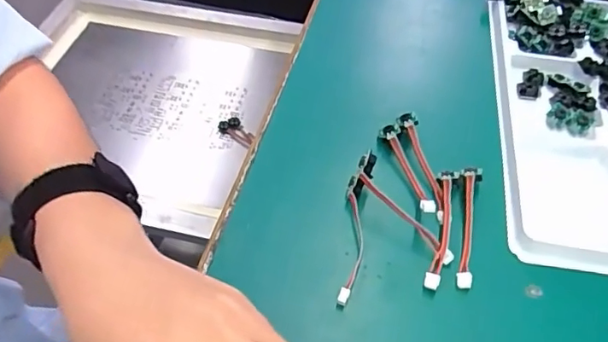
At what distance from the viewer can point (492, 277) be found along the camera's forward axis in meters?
0.324

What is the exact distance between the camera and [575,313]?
31.1cm

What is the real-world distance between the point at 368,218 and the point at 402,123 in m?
0.073

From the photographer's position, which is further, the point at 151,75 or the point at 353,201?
the point at 151,75

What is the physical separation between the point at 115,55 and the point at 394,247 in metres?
0.676

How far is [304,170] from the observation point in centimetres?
54.7

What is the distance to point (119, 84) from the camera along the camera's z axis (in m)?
0.801

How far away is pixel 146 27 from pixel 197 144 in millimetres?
282

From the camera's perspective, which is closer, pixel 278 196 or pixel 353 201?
pixel 353 201

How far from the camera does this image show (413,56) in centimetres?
44.5

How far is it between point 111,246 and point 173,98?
56.1 centimetres

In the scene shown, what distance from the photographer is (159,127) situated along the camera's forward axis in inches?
29.89

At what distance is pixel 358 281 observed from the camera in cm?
31.9

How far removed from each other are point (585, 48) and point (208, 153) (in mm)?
470

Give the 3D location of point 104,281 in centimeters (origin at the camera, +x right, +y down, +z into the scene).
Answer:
(-9.1, 5.1, 24.8)

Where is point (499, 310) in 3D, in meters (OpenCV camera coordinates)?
(0.111, 0.079, 0.309)

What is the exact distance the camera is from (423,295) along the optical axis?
31.7 centimetres

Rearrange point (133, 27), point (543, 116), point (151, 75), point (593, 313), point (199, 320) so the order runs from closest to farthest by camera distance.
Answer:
point (199, 320), point (593, 313), point (543, 116), point (151, 75), point (133, 27)

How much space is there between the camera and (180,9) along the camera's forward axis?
883 millimetres

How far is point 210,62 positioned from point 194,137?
160mm

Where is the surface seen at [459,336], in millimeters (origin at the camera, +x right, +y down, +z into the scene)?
(86, 91, 300)

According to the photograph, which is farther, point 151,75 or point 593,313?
point 151,75

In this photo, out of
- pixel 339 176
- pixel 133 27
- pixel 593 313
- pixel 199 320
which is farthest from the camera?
pixel 133 27
